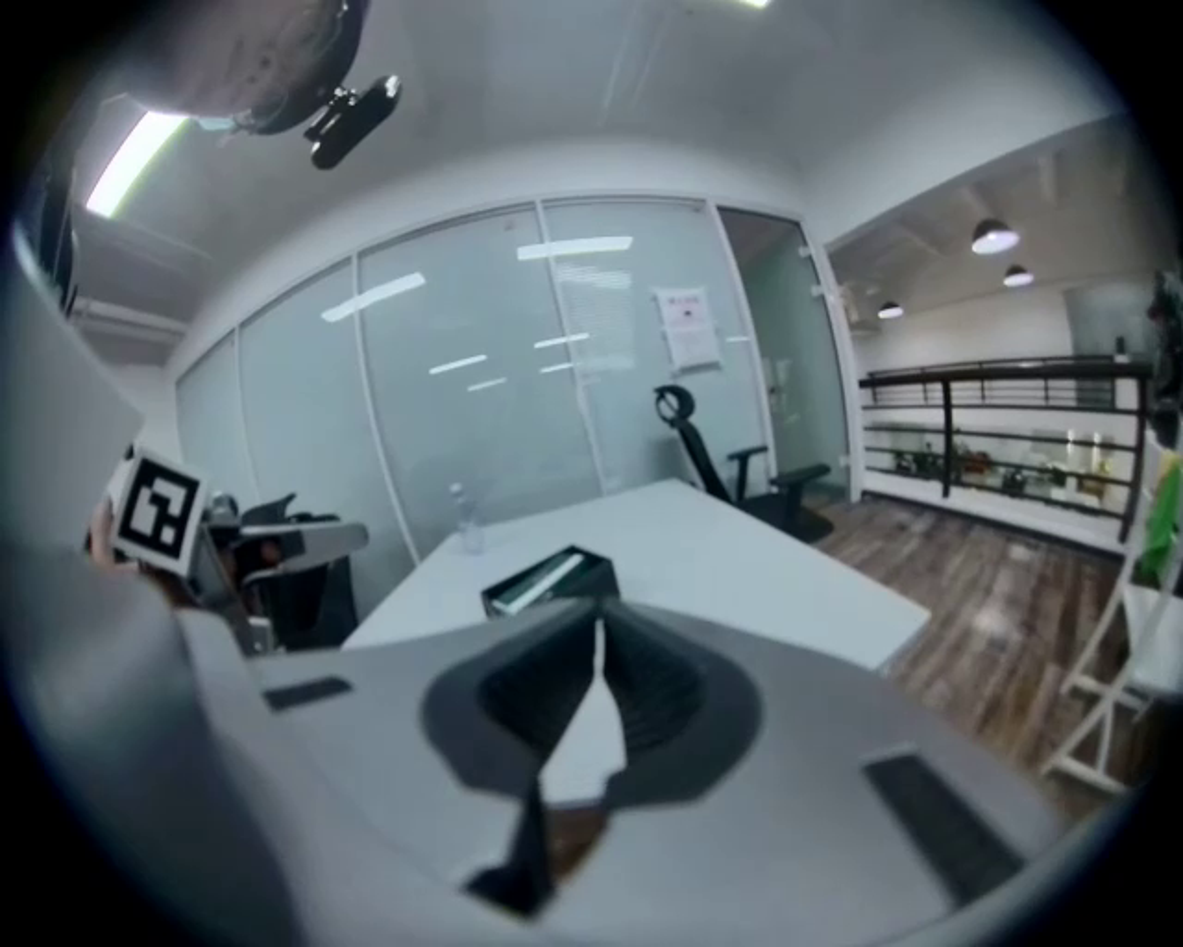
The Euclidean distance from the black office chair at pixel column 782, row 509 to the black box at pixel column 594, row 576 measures 46.4 inches.
